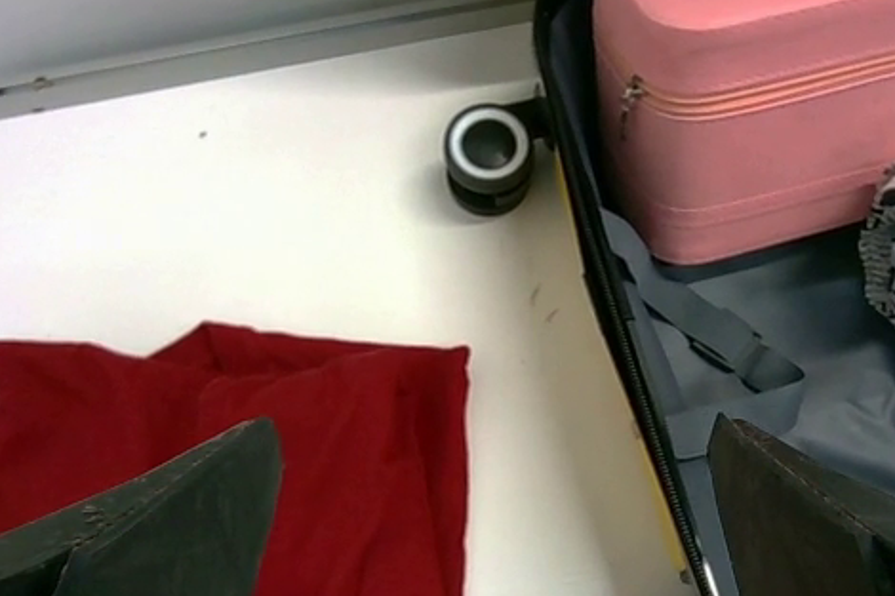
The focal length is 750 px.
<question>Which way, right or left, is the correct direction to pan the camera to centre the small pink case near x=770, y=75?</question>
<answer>Right.</answer>
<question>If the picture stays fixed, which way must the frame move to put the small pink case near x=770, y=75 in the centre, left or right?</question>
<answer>Right.</answer>
